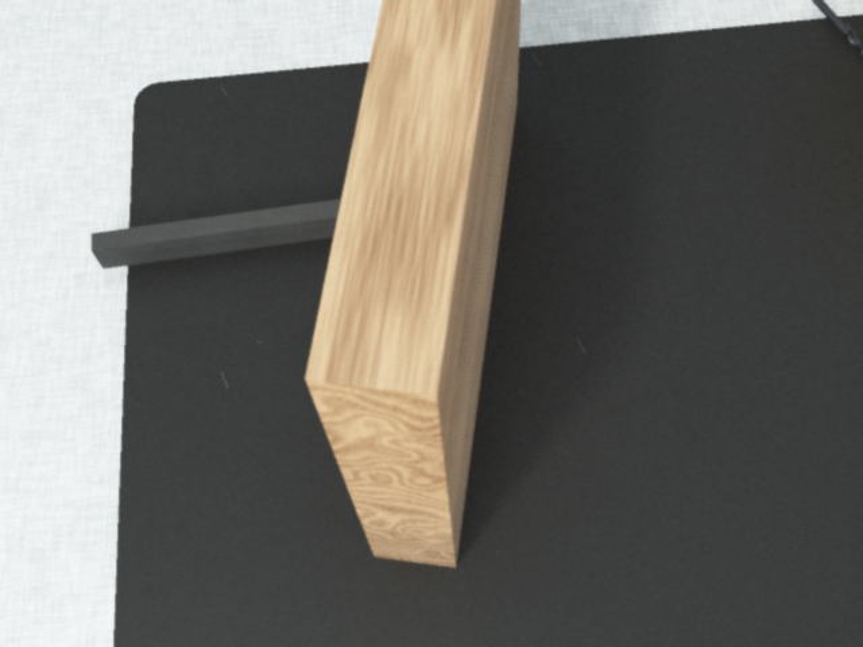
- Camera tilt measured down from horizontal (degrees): 65
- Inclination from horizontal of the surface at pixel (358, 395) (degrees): 90
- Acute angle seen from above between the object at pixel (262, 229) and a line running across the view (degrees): 8
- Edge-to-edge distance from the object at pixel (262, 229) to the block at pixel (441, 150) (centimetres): 1.1
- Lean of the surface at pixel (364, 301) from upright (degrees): 90
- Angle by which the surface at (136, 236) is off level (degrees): 1
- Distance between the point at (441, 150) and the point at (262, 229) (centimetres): 20.2
